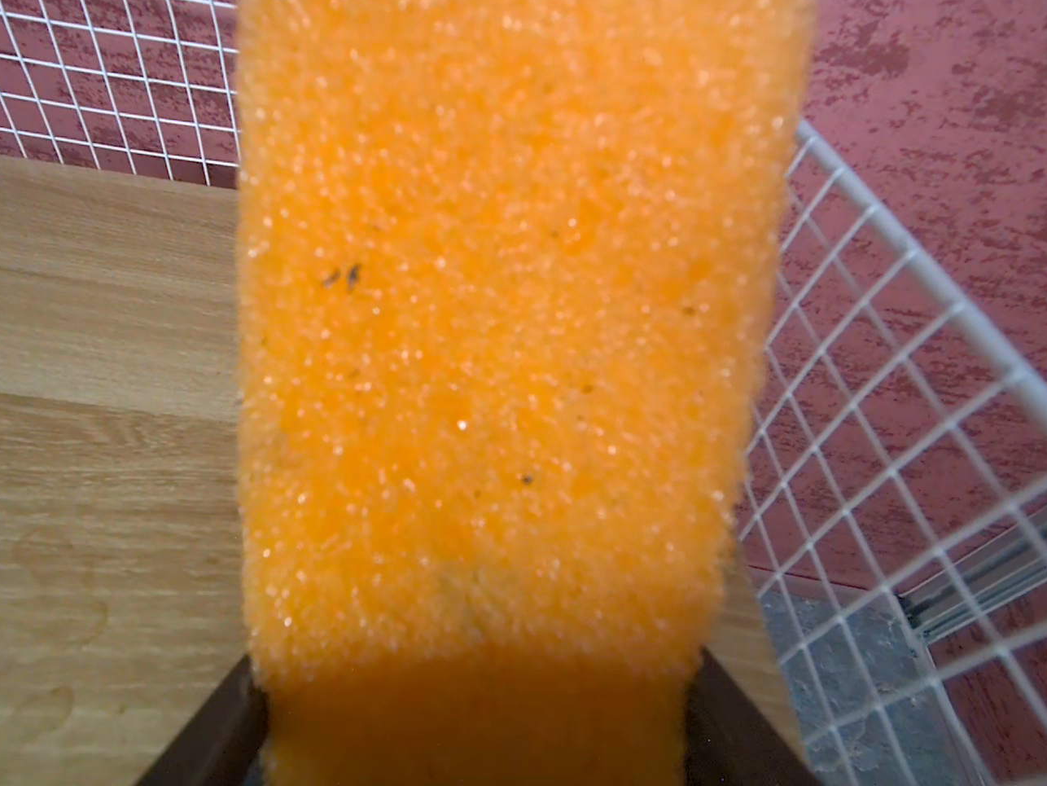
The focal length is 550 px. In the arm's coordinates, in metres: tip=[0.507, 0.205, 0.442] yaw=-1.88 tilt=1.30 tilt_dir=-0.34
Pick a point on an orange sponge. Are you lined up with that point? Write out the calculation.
Orange sponge: at (505, 286)
Going straight down, the gripper lands at: (460, 649)
Error right in the image: about -0.002 m
Error up in the image: about 0.014 m
Image right, in the arm's axes = (cos(yaw), sin(yaw)) = (cos(-1.88), sin(-1.88)) = (-0.304, -0.953)
Image up, in the arm's axes = (-sin(yaw), cos(yaw)) = (0.953, -0.304)
Move = error right * image right + error up * image up = -0.002 * (-0.304, -0.953) + 0.014 * (0.953, -0.304) = (0.014, -0.002) m
Target = tip + move = (0.507, 0.205) + (0.014, -0.002) = (0.521, 0.203) m
Distance to move = sqrt(0.014^2 + (-0.002)^2) = 0.014 m
Lined up (within 0.02 m)? 0.014 < 0.02, so yes
